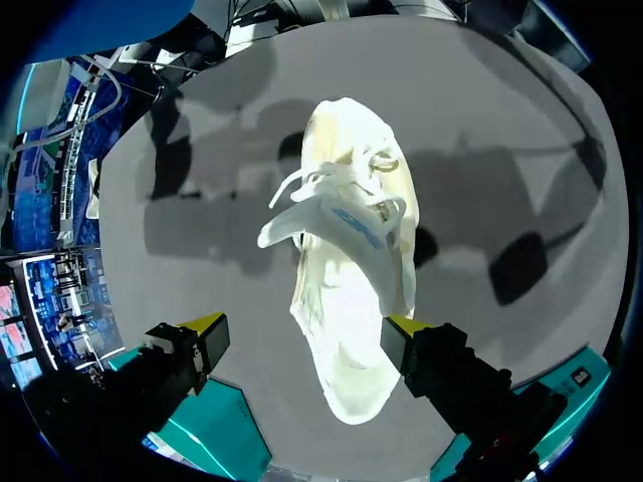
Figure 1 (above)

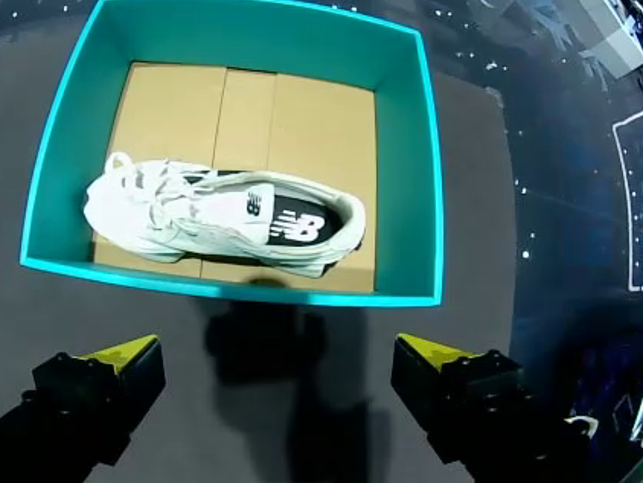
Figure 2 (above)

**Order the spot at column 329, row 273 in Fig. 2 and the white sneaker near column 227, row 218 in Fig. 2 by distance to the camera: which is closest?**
The white sneaker near column 227, row 218 in Fig. 2.

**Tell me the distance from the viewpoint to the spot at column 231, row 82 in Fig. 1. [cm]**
Around 25.2 cm.

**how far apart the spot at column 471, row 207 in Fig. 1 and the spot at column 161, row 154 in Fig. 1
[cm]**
Around 50.4 cm.

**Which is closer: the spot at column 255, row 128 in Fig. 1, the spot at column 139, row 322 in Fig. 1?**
The spot at column 255, row 128 in Fig. 1.

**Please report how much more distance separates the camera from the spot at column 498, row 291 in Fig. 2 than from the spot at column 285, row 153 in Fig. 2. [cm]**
Around 7.5 cm.

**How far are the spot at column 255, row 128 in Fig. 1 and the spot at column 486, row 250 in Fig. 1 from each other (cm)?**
Around 32.1 cm.

